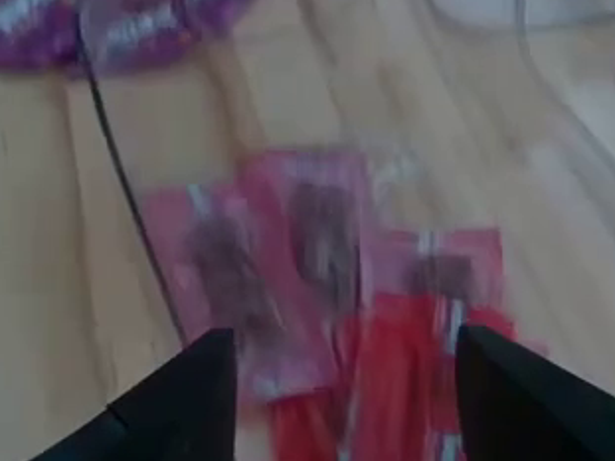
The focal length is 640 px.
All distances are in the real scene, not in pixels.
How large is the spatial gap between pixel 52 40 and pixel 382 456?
25.9 centimetres

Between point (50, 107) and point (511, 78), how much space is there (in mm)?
256

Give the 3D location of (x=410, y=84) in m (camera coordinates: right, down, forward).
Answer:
(0.056, -0.081, 0.364)

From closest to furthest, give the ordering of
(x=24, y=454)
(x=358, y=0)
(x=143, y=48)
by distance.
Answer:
(x=24, y=454) → (x=143, y=48) → (x=358, y=0)

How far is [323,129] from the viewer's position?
33.4 centimetres

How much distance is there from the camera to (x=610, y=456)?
0.064 meters

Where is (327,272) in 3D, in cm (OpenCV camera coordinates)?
(0.8, 1.8, 27.3)

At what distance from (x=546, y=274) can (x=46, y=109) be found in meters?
0.253

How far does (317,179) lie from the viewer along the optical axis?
0.302 meters

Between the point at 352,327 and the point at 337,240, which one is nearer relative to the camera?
the point at 352,327

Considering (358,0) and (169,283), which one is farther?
(358,0)

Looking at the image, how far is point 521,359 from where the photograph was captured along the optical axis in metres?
0.091

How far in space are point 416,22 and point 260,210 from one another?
7.02 inches

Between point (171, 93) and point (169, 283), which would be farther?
point (171, 93)

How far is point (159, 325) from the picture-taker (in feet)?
0.852

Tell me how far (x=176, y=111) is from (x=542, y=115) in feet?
0.667

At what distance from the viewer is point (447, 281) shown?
0.278 meters

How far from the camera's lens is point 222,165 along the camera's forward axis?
31.0 centimetres

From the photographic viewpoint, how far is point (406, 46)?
381mm

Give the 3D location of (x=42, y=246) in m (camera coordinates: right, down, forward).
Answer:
(-0.113, 0.007, 0.269)

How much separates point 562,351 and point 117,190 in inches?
8.33

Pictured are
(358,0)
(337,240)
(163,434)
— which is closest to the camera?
(163,434)

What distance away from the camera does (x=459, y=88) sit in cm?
37.0
